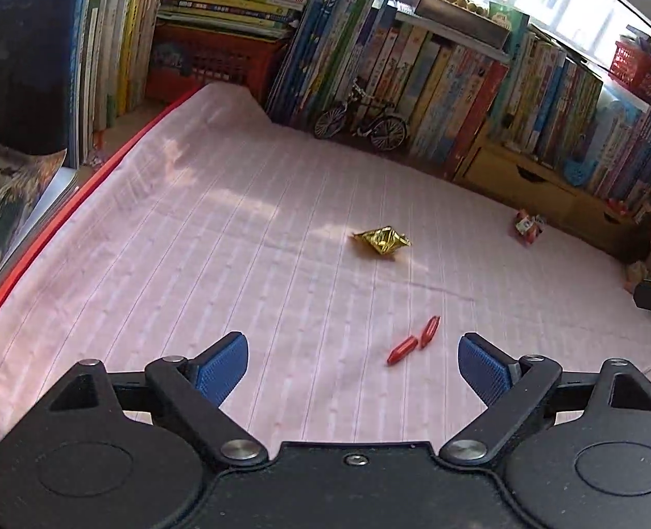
how far the spot at pixel (72, 67) from the pink striped bedsheet at (214, 239)
I need it in inches. Tell me briefly.
Roughly 10.1in.
Roughly how far is the crumpled gold wrapper at (382, 240) from the red-orange snack packet at (529, 225) in the actual scene? I need it in inches. Tell me briefly.
approx 12.3in
Which is the far one, the red-orange snack packet at (529, 225) or the crumpled gold wrapper at (382, 240)? Tell me briefly.
The red-orange snack packet is further away.
Where along the depth axis is the spot at pixel (97, 187), counting from the camera? I need it in inches. Tell me briefly.
13.9in or so.
Tell me the distance between the spot at pixel (97, 187) and the spot at pixel (592, 216). I need it in inches. Tell me briefly.
Somewhere around 34.2in.
Which is further off, the spot at pixel (72, 67) or the spot at pixel (627, 265)? Tell me briefly.
It would be the spot at pixel (627, 265).
distance the spot at pixel (627, 265) and the spot at pixel (182, 111)
I need it in inches. Tell me briefly.
Around 36.2in, point to point.
